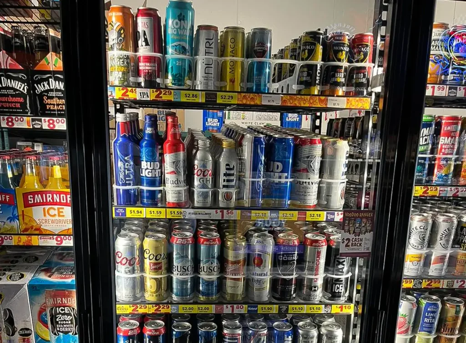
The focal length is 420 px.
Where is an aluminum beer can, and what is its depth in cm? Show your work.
Position in the image: (260, 267)
Endpoints: (257, 301), (263, 232)
Size in pixels = sqrt((263 - 257)^2 + (301 - 232)^2) = 69 px
Actual size ≈ 18.7 cm
Depth = focal length * actual size / size in pixels = 420 * 18.7 / 69 = 113.8 cm
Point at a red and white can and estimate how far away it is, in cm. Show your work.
Position in the image: (149, 46)
Endpoints: (148, 7), (150, 87)
Size in pixels = sqrt((150 - 148)^2 + (87 - 7)^2) = 80 px
Actual size ≈ 19.7 cm
Depth = focal length * actual size / size in pixels = 420 * 19.7 / 80 = 103.4 cm
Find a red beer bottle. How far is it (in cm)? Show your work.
Position in the image: (174, 165)
Endpoints: (172, 112), (177, 207)
Size in pixels = sqrt((177 - 172)^2 + (207 - 112)^2) = 95 px
Actual size ≈ 24.1 cm
Depth = focal length * actual size / size in pixels = 420 * 24.1 / 95 = 106.5 cm
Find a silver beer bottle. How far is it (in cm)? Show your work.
Position in the image: (227, 174)
Endpoints: (226, 207), (228, 138)
Size in pixels = sqrt((228 - 226)^2 + (207 - 138)^2) = 69 px
Actual size ≈ 17.9 cm
Depth = focal length * actual size / size in pixels = 420 * 17.9 / 69 = 109.0 cm
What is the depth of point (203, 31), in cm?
105.8
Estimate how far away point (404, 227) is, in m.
1.057
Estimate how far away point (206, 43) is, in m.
1.058
